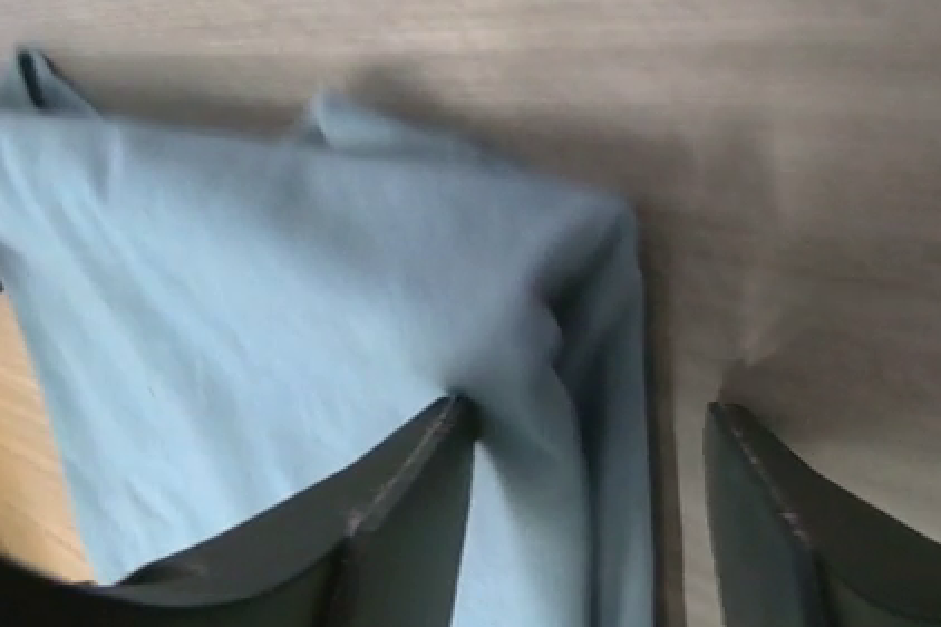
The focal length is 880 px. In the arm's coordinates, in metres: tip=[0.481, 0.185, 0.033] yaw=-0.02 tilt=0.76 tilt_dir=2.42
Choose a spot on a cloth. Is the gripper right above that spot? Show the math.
Cloth: pixel (244, 306)
Where the gripper would land: (584, 416)
Error right in the picture ~ -0.082 m
Error up in the picture ~ 0.003 m
Picture right, in the arm's axes = (cos(yaw), sin(yaw)) = (cos(-0.02), sin(-0.02)) = (1.000, -0.020)
Picture up, in the arm's axes = (-sin(yaw), cos(yaw)) = (0.020, 1.000)
Move = error right * picture right + error up * picture up = -0.082 * (1.000, -0.020) + 0.003 * (0.020, 1.000) = (-0.082, 0.005) m
Target = tip + move = (0.481, 0.185) + (-0.082, 0.005) = (0.399, 0.190) m
Distance to move = sqrt((-0.082)**2 + 0.005**2) = 0.082 m
Lined up (within 0.02 m)? 0.082 >= 0.02, so no
